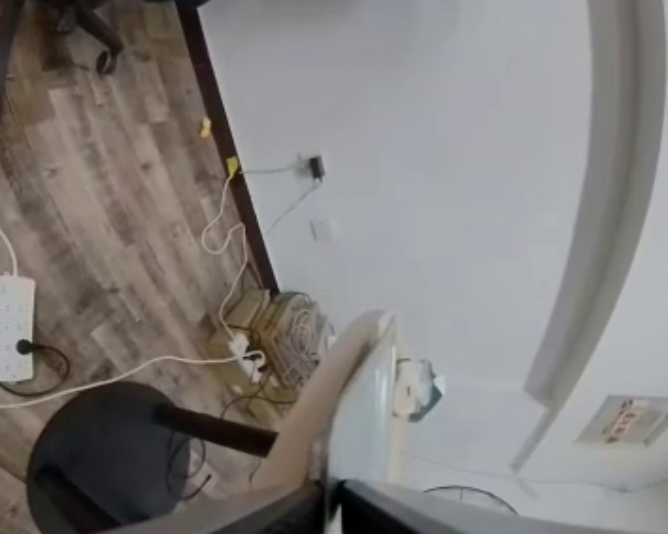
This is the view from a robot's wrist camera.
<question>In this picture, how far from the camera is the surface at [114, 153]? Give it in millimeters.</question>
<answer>Its depth is about 717 mm.</answer>
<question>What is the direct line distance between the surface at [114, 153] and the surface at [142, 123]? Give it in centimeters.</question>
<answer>The distance is about 15.7 cm.</answer>
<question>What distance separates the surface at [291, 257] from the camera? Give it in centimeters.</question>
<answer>Estimated at 125.1 cm.</answer>
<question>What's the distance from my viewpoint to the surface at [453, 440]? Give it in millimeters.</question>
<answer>Close to 1361 mm.</answer>
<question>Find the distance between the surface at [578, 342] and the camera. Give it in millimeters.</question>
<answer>About 964 mm.</answer>
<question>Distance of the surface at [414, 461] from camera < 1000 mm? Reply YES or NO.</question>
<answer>NO</answer>
